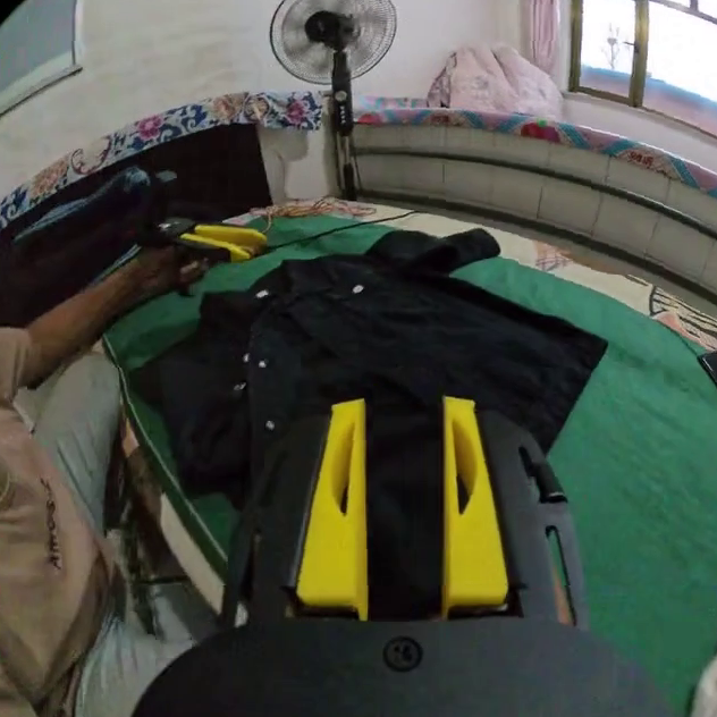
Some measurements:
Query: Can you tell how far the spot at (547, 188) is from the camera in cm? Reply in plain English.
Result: That's 105.1 centimetres.
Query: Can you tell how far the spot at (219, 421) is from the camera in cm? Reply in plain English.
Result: About 40.2 centimetres from the camera.
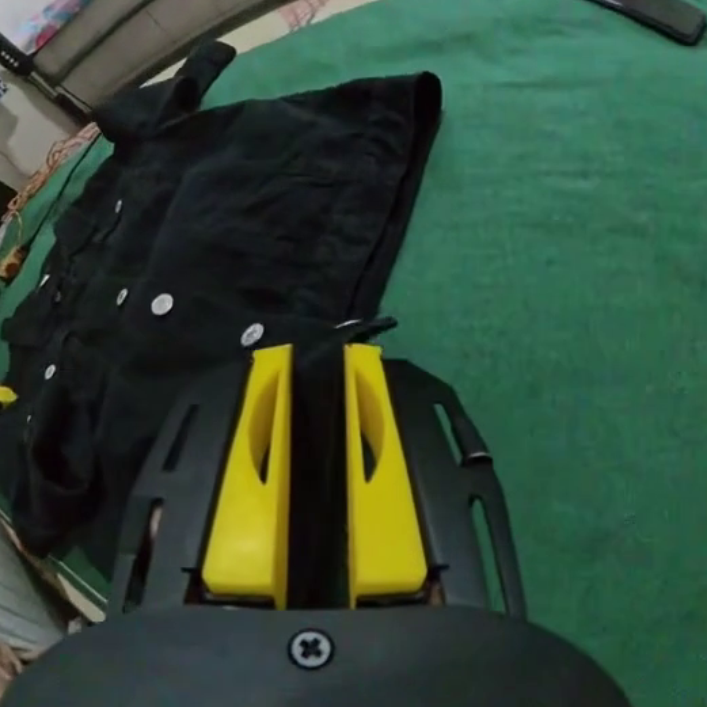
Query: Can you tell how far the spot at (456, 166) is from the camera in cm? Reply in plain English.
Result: That's 26.8 centimetres.
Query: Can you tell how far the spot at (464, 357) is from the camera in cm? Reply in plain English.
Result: About 22.0 centimetres from the camera.
